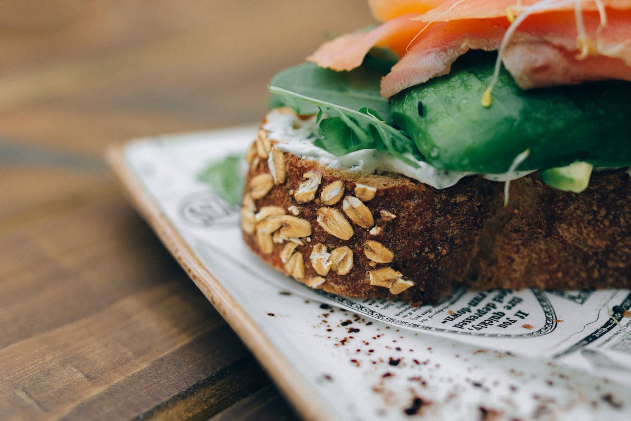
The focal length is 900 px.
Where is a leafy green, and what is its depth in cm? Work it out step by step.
Location: (343, 108)
Edge pixels: (279, 73), (420, 155)
Size in pixels = √((420 - 279)² + (155 - 73)²) = 163 px
Real size ≈ 3.7 cm
Depth = focal length × real size / size in pixels = 900 × 3.7 / 163 = 20.4 cm
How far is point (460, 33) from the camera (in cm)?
18.9
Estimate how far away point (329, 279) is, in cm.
20.3
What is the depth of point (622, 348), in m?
0.179
